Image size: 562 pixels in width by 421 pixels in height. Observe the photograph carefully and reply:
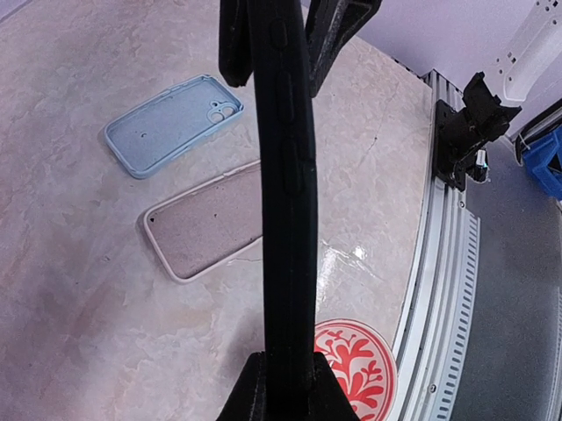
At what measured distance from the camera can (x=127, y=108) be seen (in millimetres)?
303

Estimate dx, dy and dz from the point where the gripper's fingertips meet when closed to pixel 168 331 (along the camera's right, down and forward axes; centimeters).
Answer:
(-9.8, 5.2, 14.4)

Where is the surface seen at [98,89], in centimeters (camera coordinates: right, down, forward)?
(-21.2, -14.0, 29.8)

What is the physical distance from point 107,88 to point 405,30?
0.571 m

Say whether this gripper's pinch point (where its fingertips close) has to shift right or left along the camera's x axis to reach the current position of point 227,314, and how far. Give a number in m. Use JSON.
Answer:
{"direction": "left", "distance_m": 0.049}

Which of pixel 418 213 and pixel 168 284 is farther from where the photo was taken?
pixel 418 213

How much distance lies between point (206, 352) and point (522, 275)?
0.534m

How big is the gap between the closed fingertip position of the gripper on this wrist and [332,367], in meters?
0.195

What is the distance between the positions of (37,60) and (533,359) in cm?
89.2

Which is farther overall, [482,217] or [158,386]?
[482,217]

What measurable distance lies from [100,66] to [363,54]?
42.7 cm

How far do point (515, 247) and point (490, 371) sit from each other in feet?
0.779

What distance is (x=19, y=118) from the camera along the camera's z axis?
0.250 meters

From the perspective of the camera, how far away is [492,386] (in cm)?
32.5

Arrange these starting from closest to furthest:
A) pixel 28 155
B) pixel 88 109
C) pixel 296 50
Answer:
pixel 296 50 < pixel 28 155 < pixel 88 109

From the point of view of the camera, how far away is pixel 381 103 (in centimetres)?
45.6

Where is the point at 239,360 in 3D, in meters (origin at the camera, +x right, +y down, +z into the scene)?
(-0.037, 0.131, 0.249)

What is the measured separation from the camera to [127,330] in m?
0.227

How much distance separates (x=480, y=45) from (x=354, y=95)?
0.353 metres

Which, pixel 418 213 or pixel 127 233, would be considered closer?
pixel 127 233

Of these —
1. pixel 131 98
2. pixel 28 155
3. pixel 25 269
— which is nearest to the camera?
pixel 25 269

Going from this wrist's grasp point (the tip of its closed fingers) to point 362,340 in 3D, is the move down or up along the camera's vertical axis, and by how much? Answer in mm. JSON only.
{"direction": "down", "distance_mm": 62}

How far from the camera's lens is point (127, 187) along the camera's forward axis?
0.272 m

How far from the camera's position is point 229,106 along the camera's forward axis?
34.6 cm

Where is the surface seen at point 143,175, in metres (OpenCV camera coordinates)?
(-0.133, -0.034, 0.277)

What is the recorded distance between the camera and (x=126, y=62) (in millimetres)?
324

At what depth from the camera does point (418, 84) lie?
52.8 centimetres
